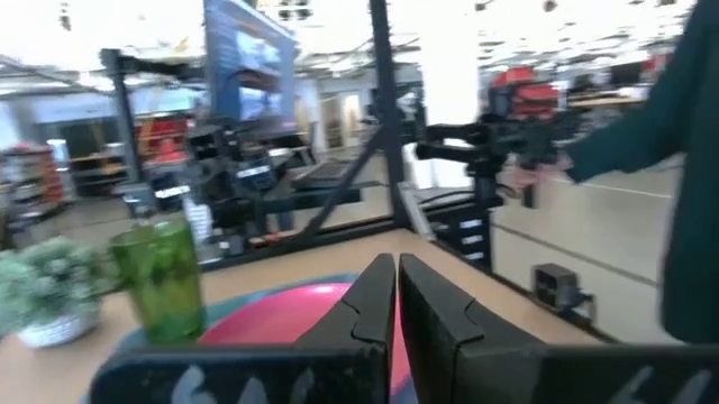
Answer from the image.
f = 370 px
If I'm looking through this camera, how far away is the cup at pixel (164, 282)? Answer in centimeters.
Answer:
41.2
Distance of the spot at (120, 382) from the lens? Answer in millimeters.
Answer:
36
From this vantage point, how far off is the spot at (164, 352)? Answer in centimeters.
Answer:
3.5
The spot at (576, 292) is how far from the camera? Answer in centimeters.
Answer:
40.0
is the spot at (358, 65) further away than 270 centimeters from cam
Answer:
yes
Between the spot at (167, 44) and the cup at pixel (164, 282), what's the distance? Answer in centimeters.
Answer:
403.6
